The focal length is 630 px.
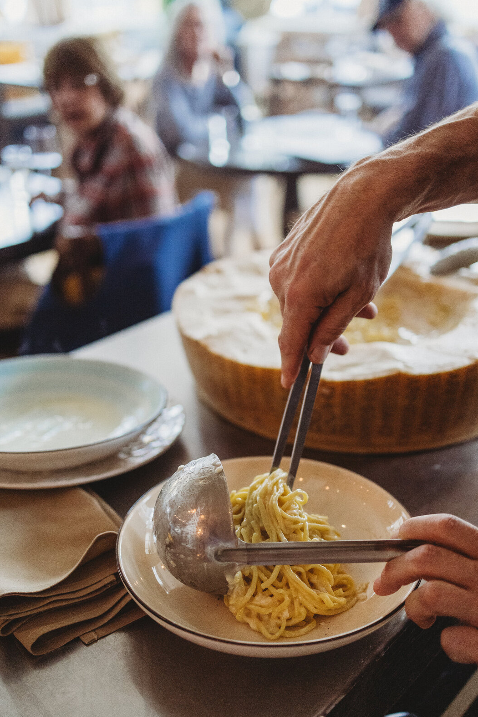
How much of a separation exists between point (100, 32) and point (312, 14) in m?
2.53

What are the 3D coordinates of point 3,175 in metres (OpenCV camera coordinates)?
(-1.07, -0.83, 2.89)

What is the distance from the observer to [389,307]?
1.22 meters

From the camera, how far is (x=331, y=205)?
0.71m

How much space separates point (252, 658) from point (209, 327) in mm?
571

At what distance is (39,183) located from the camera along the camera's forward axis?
8.57 feet

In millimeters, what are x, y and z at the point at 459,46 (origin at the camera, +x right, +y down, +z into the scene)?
(1093, -1548, 3150)

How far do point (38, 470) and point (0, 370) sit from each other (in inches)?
10.6

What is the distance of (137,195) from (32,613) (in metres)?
1.96

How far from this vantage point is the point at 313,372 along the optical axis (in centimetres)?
76

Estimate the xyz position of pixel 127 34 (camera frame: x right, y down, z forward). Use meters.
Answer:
(-1.37, -3.99, 7.88)

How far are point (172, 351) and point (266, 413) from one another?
40 centimetres

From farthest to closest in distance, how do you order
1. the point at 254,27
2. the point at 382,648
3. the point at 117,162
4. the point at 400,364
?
the point at 254,27 > the point at 117,162 > the point at 400,364 > the point at 382,648

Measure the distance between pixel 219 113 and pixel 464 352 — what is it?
4.21 m

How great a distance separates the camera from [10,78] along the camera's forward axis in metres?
6.00

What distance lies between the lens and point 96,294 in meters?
1.99

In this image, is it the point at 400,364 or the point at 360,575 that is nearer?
the point at 360,575

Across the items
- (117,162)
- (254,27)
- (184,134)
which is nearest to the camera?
(117,162)

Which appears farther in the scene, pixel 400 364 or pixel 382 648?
pixel 400 364

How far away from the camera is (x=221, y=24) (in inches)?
241

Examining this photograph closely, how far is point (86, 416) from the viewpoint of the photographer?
1.01 meters

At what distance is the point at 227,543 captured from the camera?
2.01 ft

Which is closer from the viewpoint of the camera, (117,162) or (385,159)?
(385,159)
